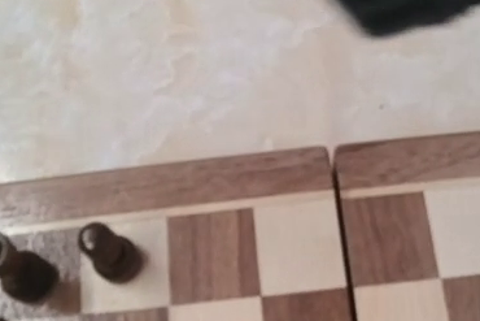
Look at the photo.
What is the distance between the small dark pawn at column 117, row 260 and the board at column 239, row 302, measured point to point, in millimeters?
Somewhere around 41 mm.
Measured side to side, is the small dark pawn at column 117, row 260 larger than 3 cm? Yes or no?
No.
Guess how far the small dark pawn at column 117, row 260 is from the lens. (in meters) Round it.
Approximately 0.21 m.
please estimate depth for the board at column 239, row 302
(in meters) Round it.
It's about 0.21 m away.
